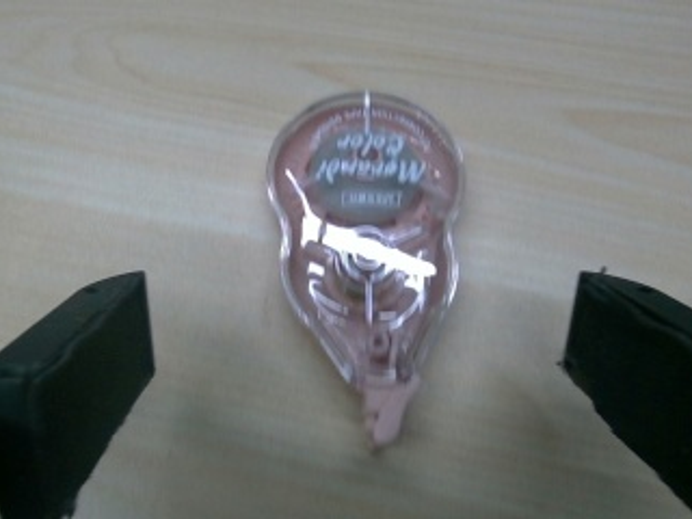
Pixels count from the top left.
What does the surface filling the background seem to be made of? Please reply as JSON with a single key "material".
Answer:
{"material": "wood or wood-look laminate"}
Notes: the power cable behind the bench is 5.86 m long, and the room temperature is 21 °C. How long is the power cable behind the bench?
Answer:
5.86 m
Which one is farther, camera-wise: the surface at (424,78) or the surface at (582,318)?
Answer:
surface at (424,78)
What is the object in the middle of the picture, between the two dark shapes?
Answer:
It looks like a correction tape dispenser.
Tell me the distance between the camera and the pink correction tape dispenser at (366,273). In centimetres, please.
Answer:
10.7
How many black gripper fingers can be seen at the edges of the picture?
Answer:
There are two black gripper fingers.
